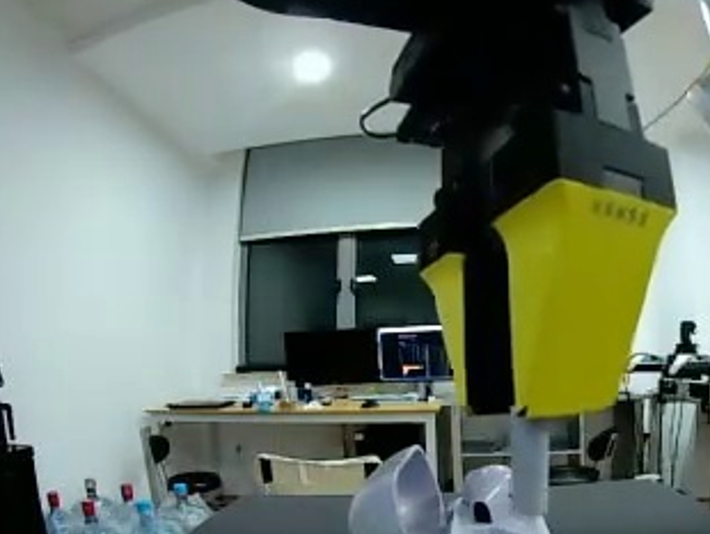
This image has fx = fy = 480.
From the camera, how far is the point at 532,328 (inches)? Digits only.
2.8
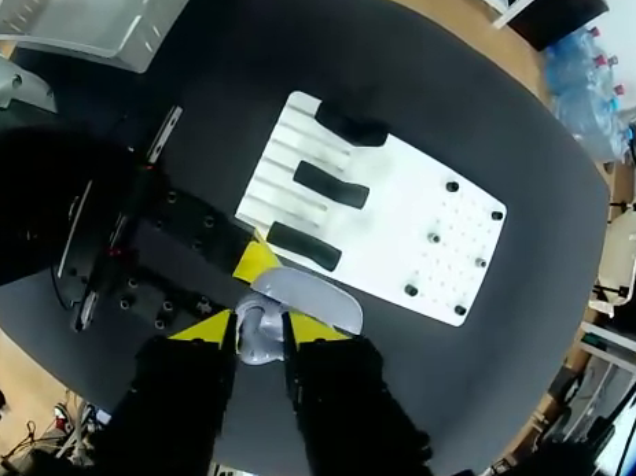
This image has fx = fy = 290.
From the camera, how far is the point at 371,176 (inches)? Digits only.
11.2
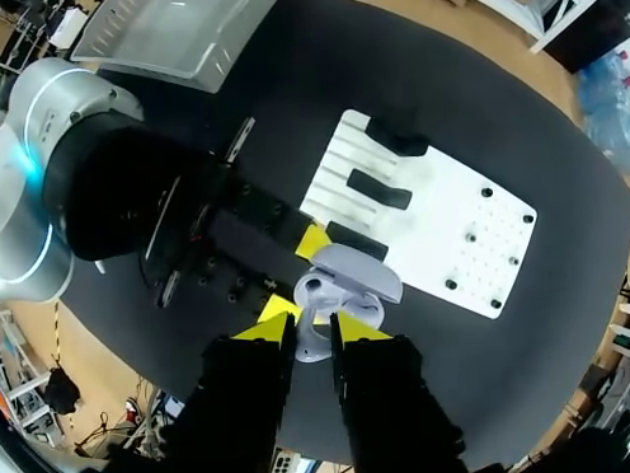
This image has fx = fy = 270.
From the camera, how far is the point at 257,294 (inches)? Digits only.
5.7
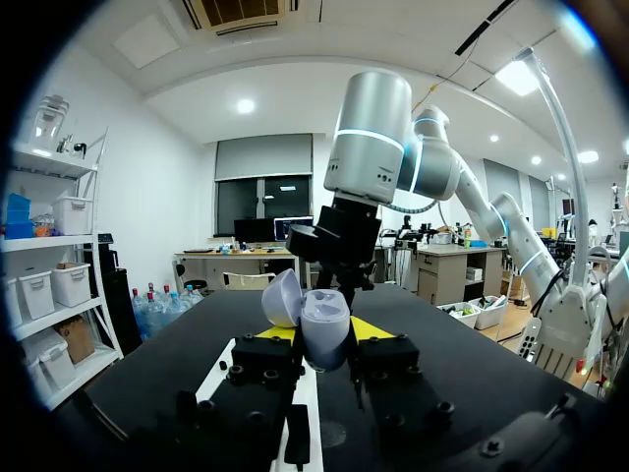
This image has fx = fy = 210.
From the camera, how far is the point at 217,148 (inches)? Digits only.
115.5
